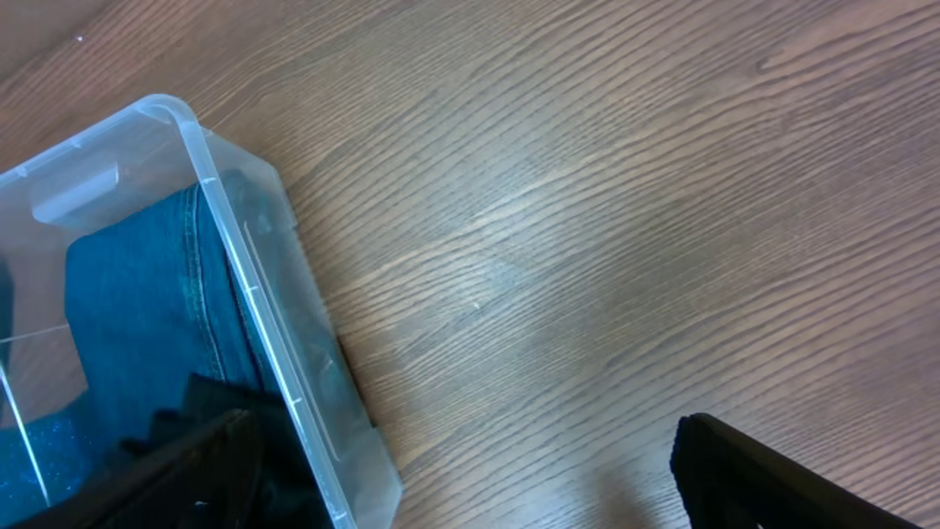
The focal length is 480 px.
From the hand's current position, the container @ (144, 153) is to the left.
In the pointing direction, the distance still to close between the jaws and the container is 11.4 in.
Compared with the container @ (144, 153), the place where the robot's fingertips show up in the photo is lower.
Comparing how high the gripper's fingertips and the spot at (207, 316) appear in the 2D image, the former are lower.
